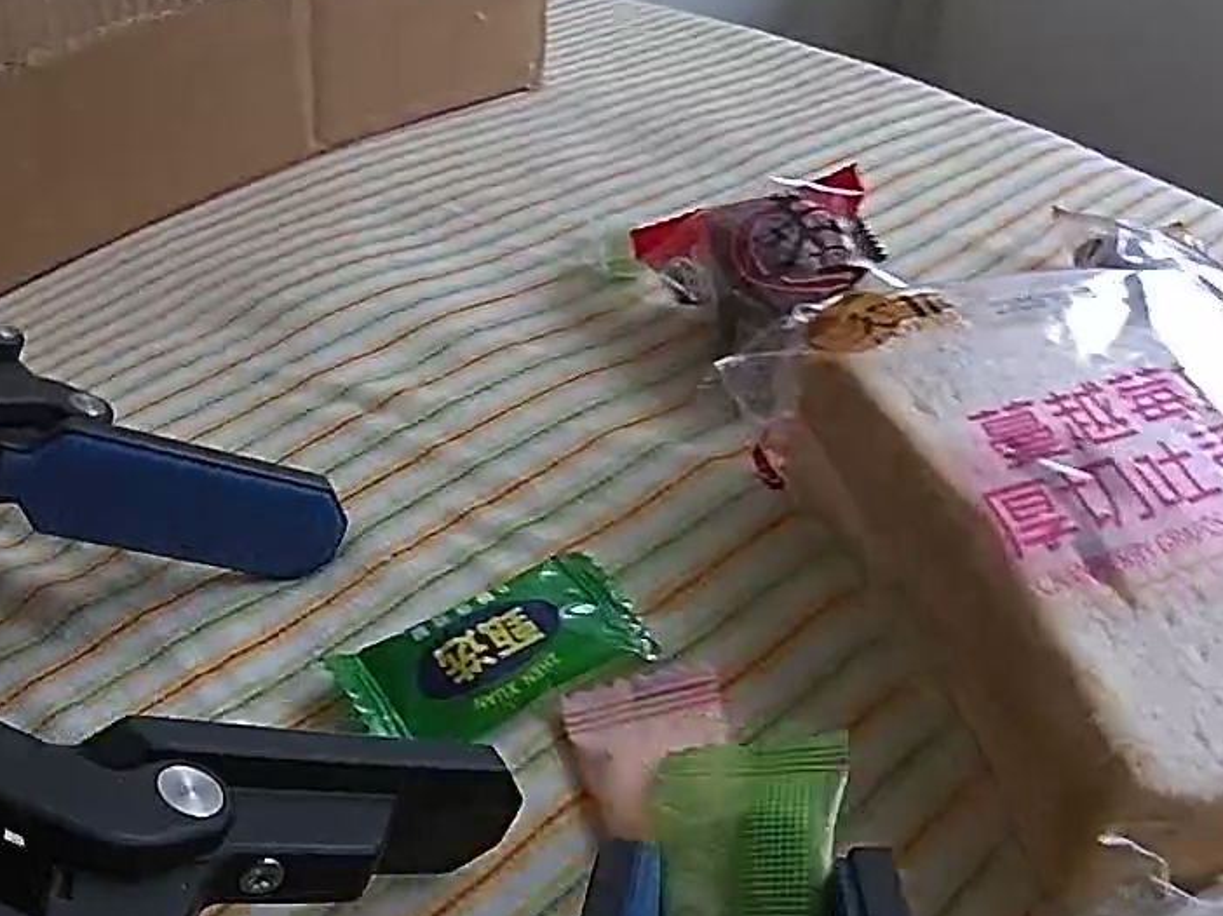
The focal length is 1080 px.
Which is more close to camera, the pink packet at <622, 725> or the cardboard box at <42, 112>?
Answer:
The pink packet, by the look of it.
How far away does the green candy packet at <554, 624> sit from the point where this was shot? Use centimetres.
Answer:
I'd estimate 16.0 cm.
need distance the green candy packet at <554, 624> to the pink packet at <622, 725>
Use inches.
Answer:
The distance is about 0.8 in.
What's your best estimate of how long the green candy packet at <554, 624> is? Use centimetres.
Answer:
4.5 cm.
